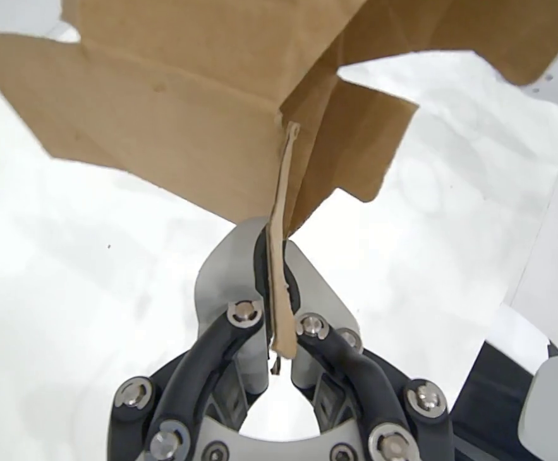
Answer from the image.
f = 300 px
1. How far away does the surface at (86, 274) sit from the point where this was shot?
27.4 centimeters
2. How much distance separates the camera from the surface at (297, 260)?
11.5 centimeters
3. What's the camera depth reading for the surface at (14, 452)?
23.0 centimeters
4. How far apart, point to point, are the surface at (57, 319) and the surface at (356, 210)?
32.1 centimeters
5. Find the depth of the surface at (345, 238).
34.4 centimeters
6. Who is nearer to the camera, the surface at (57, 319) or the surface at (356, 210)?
the surface at (57, 319)
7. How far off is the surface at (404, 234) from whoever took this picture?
36.3 centimeters
